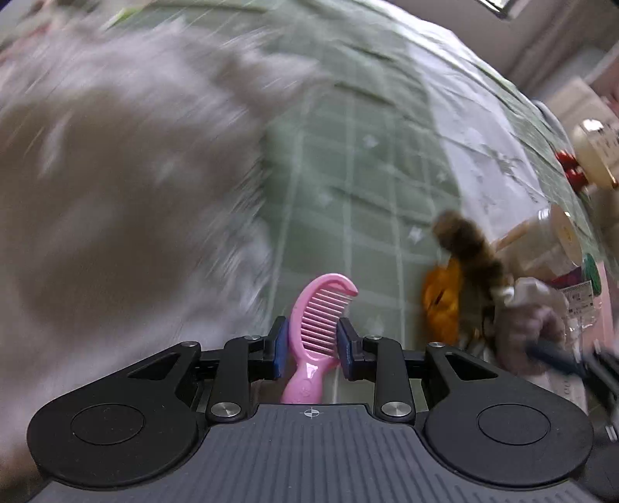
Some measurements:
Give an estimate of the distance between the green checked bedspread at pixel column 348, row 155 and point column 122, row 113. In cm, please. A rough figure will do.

21

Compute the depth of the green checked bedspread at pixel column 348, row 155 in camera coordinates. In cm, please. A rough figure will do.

26

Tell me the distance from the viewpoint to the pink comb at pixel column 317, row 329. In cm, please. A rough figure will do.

14

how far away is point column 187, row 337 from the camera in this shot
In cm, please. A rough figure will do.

14

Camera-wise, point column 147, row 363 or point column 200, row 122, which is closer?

point column 147, row 363

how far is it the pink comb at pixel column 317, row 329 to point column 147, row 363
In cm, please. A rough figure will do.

9

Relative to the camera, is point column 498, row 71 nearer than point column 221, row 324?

no

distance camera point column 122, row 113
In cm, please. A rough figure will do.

10

